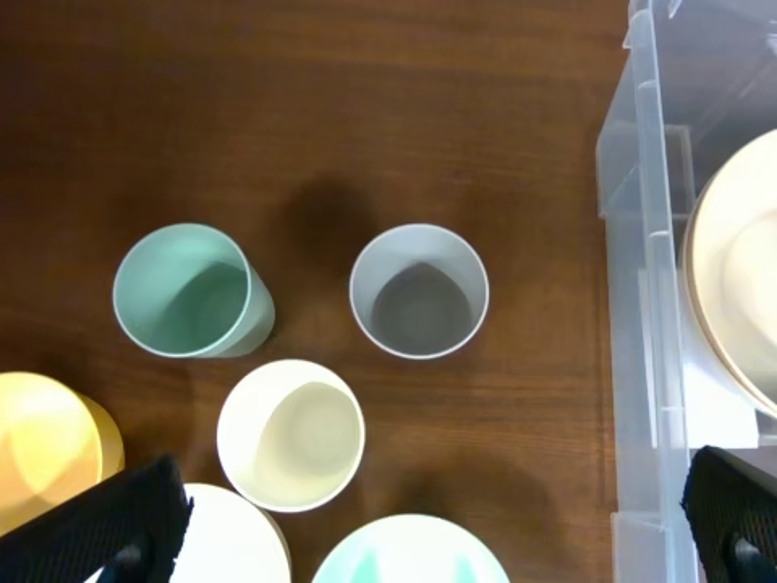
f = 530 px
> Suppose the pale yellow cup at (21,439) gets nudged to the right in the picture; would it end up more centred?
yes
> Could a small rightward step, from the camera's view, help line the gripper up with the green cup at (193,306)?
no
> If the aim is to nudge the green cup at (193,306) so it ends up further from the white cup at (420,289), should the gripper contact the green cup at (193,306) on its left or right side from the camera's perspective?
right
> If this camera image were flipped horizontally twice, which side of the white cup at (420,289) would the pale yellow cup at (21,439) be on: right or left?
left
